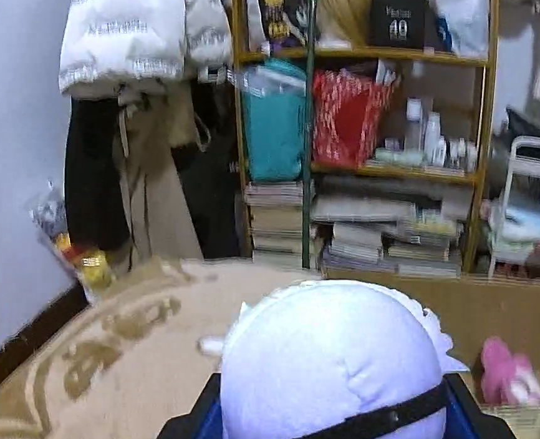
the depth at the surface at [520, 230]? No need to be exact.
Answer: 788 millimetres
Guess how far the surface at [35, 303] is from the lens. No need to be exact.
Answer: 1073 millimetres
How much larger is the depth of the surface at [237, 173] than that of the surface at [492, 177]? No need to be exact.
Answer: 230 millimetres
